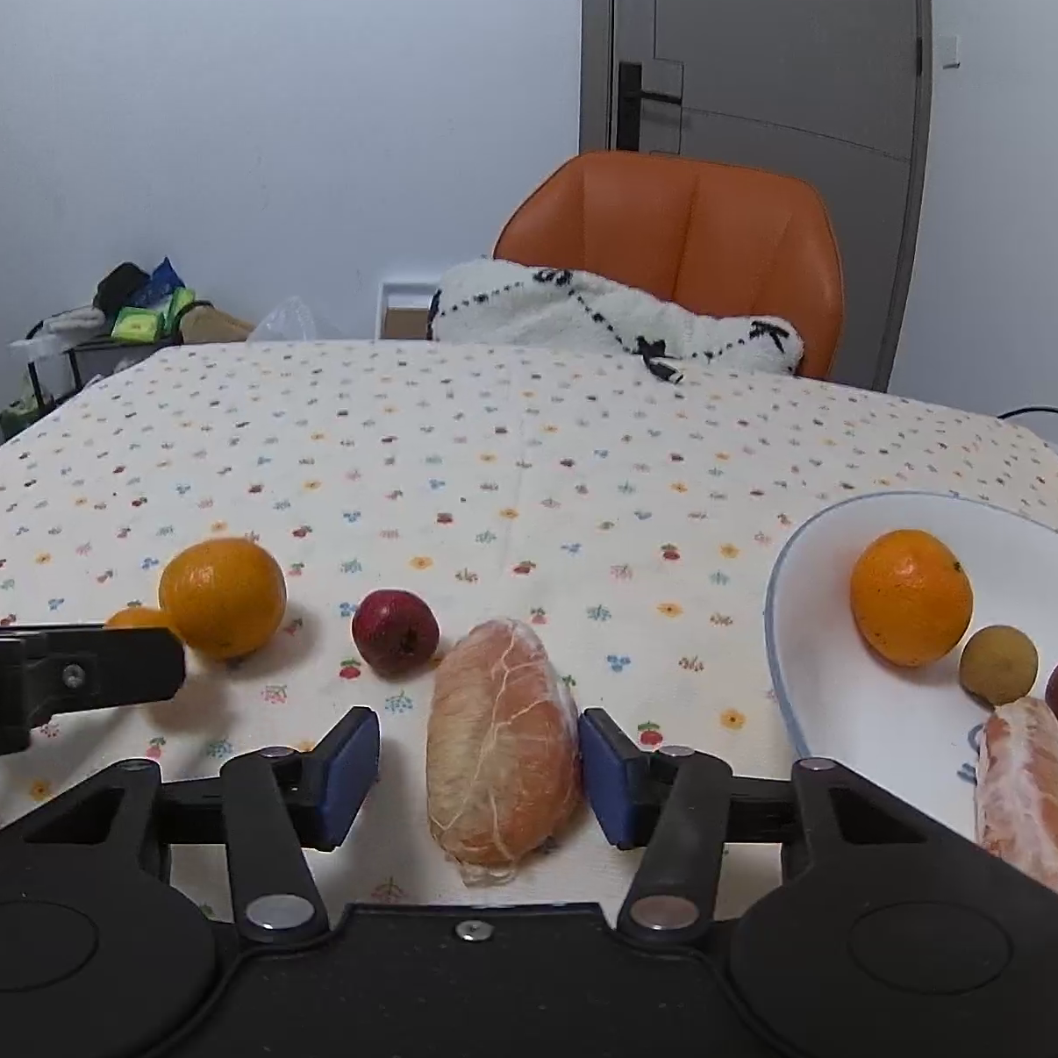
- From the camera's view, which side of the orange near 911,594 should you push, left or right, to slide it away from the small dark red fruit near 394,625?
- left
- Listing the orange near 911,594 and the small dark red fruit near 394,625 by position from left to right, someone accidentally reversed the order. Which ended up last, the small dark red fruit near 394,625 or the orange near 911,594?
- the small dark red fruit
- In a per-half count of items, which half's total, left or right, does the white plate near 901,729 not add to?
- left
